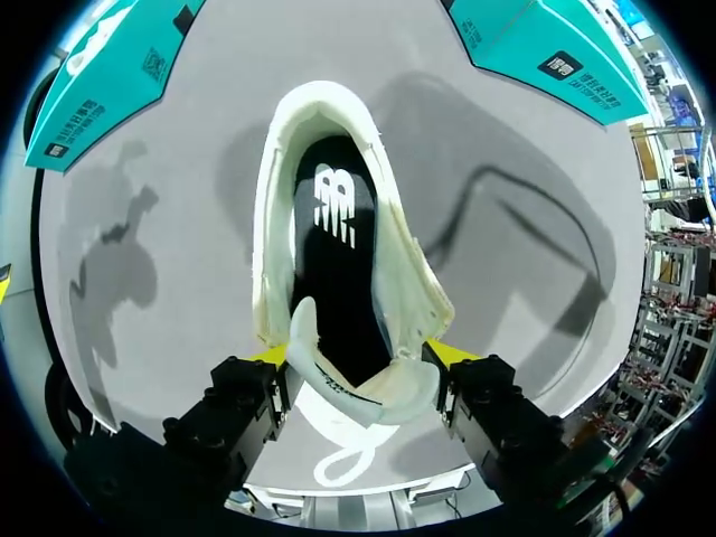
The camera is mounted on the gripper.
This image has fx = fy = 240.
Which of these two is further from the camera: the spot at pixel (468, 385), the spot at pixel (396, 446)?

The spot at pixel (396, 446)

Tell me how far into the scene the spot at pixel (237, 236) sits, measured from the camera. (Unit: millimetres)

201 mm

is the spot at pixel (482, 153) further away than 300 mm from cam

Nope

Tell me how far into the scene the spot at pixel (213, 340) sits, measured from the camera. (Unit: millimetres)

208 mm

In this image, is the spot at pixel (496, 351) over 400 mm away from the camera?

Nope

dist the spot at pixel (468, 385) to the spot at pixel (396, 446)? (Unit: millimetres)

276 mm

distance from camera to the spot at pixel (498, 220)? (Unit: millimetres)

220 mm

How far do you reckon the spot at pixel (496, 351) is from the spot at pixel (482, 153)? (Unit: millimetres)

228 mm

